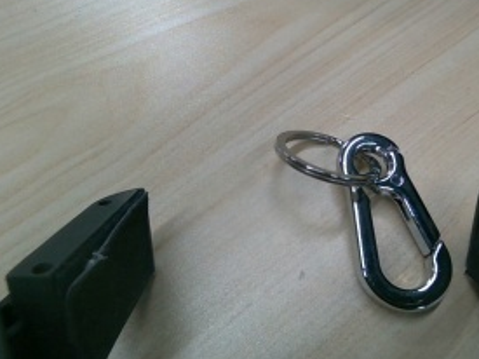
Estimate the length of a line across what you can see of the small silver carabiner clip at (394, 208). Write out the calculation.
Physical size ≈ 4.7 cm
Endpoints: (380, 135), (414, 308)
Size in the image = √((414 − 380)² + (308 − 135)²) = 176 px
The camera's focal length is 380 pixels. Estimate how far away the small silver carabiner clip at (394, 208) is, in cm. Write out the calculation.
Distance = focal length × physical size / size in the image = 380 × 4.7 / 176 = 10.1 cm
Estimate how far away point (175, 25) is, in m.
0.143
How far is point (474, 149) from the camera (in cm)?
11.7
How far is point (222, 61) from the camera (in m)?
0.134
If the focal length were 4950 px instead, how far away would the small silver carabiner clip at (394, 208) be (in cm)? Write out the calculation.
Distance = focal length × physical size / size in the image = 4950 × 4.7 / 176 = 132.2 cm
